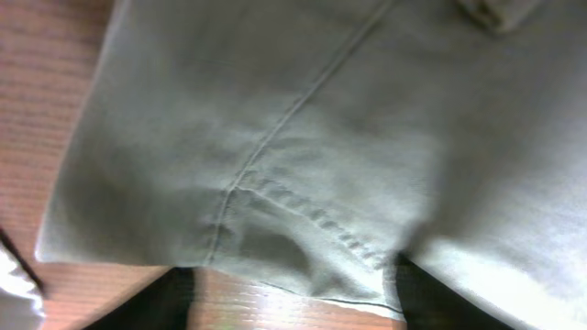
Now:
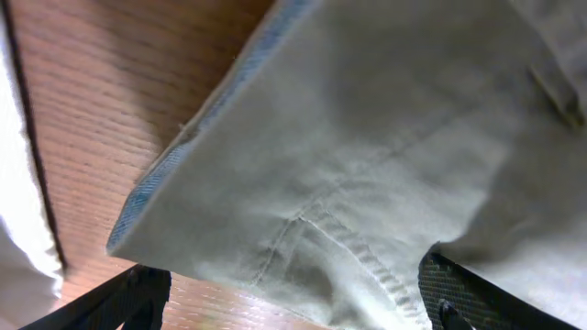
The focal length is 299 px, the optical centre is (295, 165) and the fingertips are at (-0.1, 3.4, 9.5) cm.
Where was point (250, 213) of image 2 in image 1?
[177, 189]
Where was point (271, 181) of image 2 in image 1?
[184, 151]
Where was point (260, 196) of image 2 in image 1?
[179, 169]
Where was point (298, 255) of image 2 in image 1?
[252, 228]
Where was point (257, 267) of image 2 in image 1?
[203, 245]
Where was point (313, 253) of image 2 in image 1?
[270, 224]
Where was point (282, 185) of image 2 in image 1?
[199, 154]
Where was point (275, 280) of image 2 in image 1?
[230, 256]
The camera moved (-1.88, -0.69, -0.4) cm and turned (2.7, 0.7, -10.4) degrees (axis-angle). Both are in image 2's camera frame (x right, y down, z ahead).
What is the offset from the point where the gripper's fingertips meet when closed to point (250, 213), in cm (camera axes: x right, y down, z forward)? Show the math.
Same point in image 1: (177, 189)
Lens distortion: small
With the camera's turn undone = (177, 189) rotated by (-2.7, -0.7, 10.4) degrees = (169, 181)
Disparity in x = 169 - 250 = -81 px
Pixels from centre = 169 - 295 = -126 px
Depth = (focal length * move right - pixels from centre * move ahead) / disparity = (299 * (-1.88) - (-126) * (-0.4)) / (-81) = (-562.12 - 50.4) / (-81) = -612.52 / (-81) = 7.6 cm
Right of the camera = (x - centre x) * depth / focal length = (250 - 295) * 7.6 / 299 = -1.1 cm
Down from the camera = (y - centre y) * depth / focal length = (213 - 165) * 7.6 / 299 = 1.2 cm
Offset = (right, down, depth) - fingertips = (-1.1, 1.2, 7.6) - (-0.1, 3.4, 9.5) = (-1.0, -2.2, -1.9) cm
Between the fingers? no
